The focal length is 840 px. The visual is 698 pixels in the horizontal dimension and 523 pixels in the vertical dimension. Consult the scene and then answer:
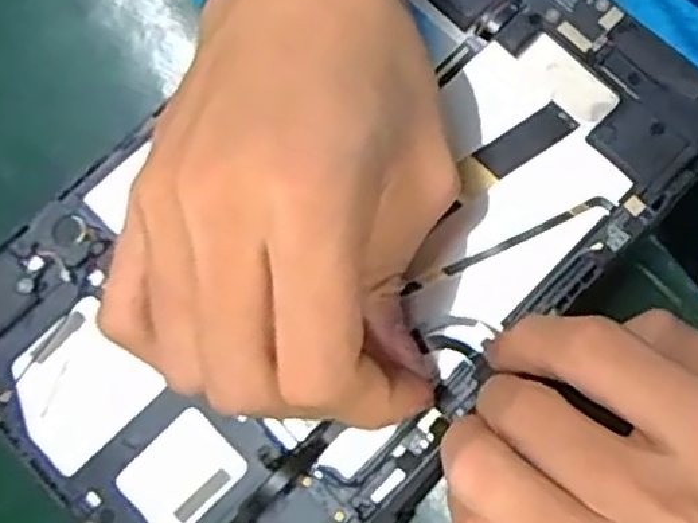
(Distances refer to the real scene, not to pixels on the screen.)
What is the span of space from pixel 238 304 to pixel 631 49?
15.7cm

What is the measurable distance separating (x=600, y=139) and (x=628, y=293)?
57 mm

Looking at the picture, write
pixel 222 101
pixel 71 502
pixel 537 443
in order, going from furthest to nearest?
pixel 71 502 → pixel 222 101 → pixel 537 443

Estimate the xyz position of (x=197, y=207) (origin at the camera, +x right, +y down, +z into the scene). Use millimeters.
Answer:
(-36, -14, 228)

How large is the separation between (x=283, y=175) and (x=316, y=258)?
2.2cm

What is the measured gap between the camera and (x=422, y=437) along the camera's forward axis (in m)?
0.268

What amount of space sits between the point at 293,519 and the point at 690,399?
132 mm

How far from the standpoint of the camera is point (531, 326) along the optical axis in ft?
0.782

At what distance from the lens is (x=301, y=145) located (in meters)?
0.221

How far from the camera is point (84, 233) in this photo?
0.309 metres

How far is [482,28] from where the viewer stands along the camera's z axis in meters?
0.291

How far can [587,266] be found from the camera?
0.266 metres

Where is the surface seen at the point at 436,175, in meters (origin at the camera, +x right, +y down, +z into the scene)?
(0.026, -0.026, 0.253)

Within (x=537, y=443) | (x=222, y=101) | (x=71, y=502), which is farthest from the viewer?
(x=71, y=502)

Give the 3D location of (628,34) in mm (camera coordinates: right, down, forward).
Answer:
(97, -80, 279)

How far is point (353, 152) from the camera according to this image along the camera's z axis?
0.224 meters

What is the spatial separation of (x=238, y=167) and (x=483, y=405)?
95 mm

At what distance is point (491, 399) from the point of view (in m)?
0.242

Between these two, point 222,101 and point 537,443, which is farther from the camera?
point 222,101

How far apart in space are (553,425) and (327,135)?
95 millimetres

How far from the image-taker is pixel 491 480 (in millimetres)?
201

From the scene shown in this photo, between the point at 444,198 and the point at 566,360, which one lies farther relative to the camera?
the point at 444,198

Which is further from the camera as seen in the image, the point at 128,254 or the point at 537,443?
the point at 128,254
